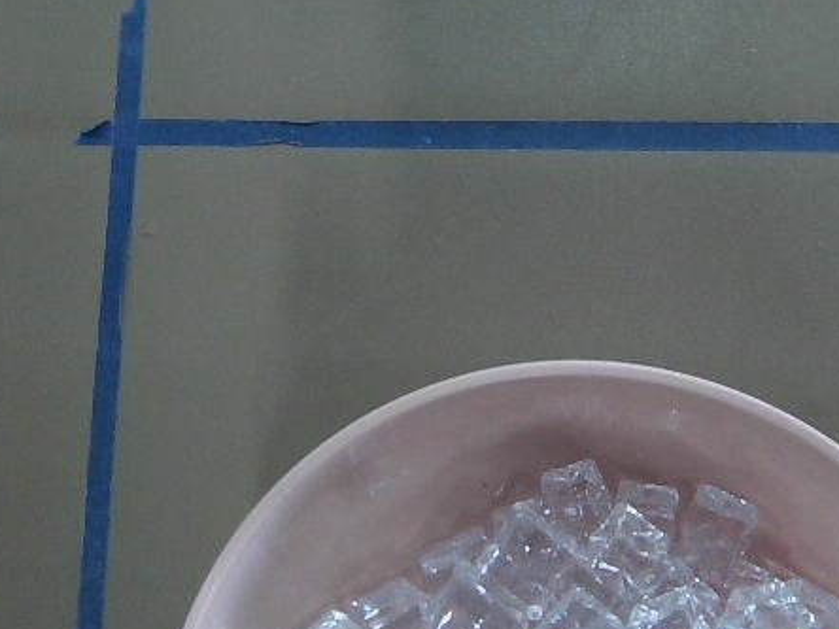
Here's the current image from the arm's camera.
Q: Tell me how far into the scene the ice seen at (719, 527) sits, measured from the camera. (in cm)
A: 26.3cm
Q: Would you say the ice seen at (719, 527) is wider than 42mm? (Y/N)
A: N
